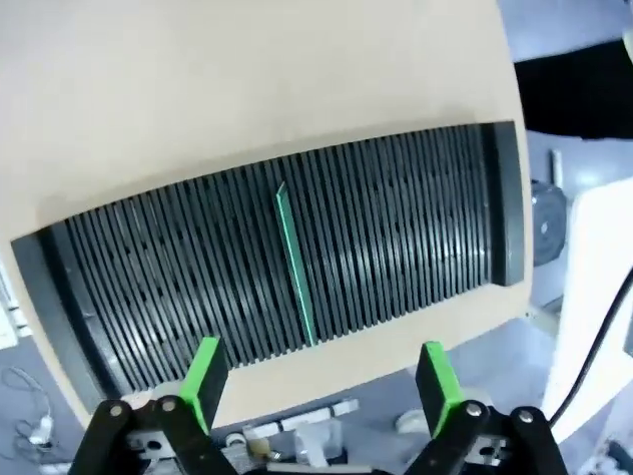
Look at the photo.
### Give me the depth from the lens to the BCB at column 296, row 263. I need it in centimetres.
31.0cm

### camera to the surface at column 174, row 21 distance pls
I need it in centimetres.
25.9cm

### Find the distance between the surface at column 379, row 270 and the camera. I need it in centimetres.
33.6cm

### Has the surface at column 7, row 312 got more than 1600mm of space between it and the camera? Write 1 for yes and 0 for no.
0

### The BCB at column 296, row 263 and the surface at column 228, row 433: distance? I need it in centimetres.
138.3cm

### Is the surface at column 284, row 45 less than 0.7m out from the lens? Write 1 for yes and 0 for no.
1

